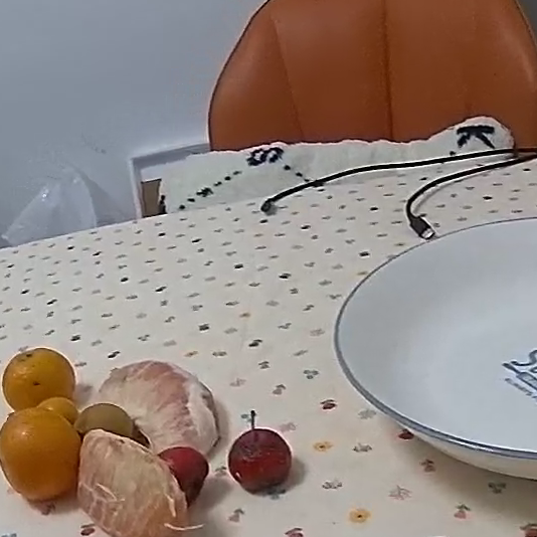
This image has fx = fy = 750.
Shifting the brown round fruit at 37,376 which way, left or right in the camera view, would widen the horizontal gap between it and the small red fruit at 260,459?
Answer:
Left
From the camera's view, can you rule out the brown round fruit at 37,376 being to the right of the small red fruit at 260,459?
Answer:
Yes
